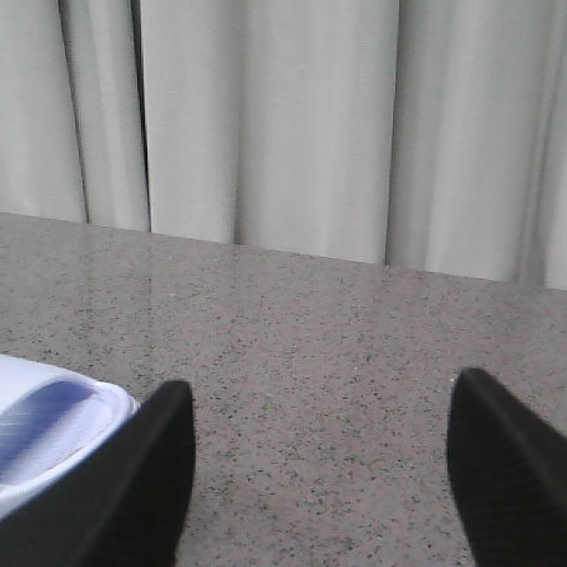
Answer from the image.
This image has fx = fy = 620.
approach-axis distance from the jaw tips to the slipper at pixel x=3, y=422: 0.13 m
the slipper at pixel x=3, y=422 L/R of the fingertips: left
